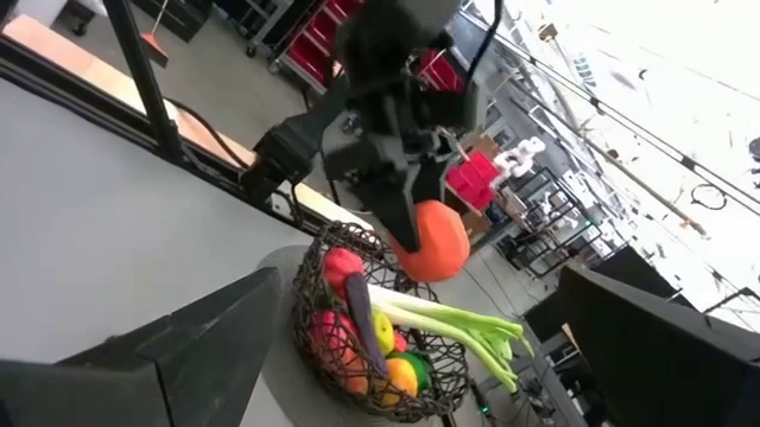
side-to-side offset of the basket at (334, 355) from fingertips
In cm, please.
=> left by 6.4 cm
what's the forward distance to the basket from the fingertips along the tool axis
In cm, please.
=> 25.1 cm
To aim straight at the basket, how far up or down in the gripper frame should the gripper travel? In cm, please.
=> down by 24.3 cm
